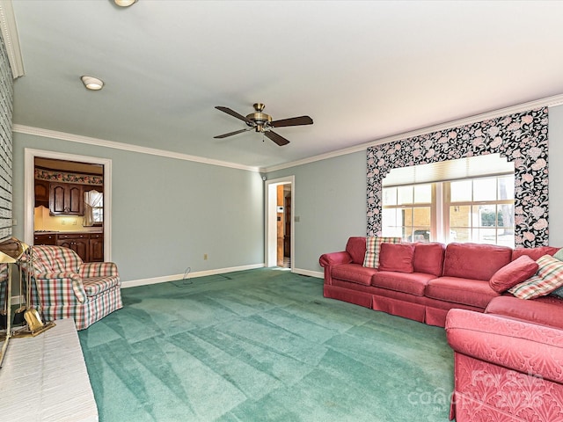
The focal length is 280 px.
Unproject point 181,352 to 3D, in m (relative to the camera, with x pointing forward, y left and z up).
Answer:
(2.42, 0.88, -1.24)

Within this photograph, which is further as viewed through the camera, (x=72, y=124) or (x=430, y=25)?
(x=72, y=124)

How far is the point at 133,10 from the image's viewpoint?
1.76 metres

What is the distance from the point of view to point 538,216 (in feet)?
10.2

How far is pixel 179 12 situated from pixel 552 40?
2710 millimetres

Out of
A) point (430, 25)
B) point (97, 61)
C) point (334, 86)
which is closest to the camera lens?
point (430, 25)

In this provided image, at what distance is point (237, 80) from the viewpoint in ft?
8.62

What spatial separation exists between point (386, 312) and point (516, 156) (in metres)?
2.41

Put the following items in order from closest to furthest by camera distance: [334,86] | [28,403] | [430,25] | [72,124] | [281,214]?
[28,403], [430,25], [334,86], [72,124], [281,214]

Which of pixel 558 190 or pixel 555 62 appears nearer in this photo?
pixel 555 62

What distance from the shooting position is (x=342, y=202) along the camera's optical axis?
518 cm

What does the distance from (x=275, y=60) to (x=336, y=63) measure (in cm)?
52

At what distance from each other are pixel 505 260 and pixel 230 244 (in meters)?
4.86

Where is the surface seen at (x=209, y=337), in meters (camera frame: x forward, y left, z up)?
(2.73, 0.71, -1.25)

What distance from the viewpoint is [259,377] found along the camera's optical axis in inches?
79.8

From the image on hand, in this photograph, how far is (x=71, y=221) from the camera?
6.80m

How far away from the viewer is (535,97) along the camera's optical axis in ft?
9.92

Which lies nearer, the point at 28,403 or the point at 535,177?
the point at 28,403

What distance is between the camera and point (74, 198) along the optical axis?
673 centimetres

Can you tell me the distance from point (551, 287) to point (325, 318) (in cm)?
209

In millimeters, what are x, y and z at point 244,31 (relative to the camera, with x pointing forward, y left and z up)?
(1953, 259, 1275)

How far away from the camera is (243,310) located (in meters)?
3.54

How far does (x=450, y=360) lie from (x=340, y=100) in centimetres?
269
